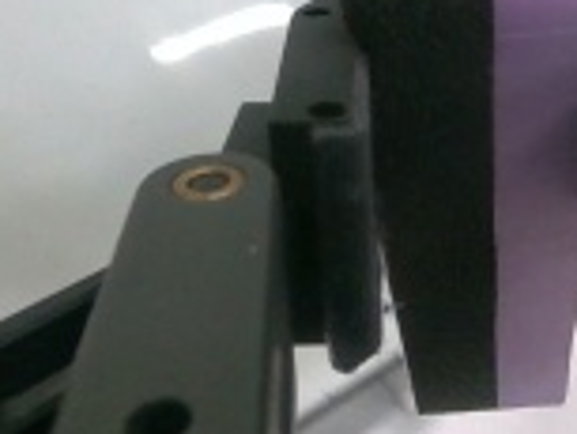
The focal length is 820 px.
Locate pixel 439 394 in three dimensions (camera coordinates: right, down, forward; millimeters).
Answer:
(27, 32, 148)

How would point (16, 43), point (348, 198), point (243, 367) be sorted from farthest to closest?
point (16, 43) → point (348, 198) → point (243, 367)

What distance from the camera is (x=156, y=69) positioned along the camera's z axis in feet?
0.69

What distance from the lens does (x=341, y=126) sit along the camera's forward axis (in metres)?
0.08

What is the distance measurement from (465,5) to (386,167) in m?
0.03

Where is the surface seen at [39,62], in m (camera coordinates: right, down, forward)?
(-0.056, -0.036, 0.196)

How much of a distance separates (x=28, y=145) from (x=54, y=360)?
0.12 metres

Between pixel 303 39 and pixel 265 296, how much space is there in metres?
0.04

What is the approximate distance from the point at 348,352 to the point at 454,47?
3.7 cm

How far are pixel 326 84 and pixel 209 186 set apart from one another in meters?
0.02

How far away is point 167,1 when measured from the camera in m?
0.21

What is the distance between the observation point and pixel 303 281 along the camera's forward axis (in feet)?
0.29

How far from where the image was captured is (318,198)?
8.3cm

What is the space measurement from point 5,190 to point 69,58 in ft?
0.11

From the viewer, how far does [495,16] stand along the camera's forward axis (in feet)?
0.29

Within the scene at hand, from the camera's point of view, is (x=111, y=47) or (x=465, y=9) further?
(x=111, y=47)

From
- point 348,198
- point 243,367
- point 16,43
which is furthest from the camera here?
point 16,43

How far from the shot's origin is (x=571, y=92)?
0.09 m

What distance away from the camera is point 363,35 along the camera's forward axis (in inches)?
3.64

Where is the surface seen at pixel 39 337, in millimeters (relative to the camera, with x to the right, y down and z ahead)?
(-22, 11, 81)

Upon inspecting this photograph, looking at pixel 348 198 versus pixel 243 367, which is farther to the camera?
pixel 348 198

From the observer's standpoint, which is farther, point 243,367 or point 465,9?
point 465,9

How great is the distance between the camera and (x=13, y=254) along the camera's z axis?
19.9 centimetres
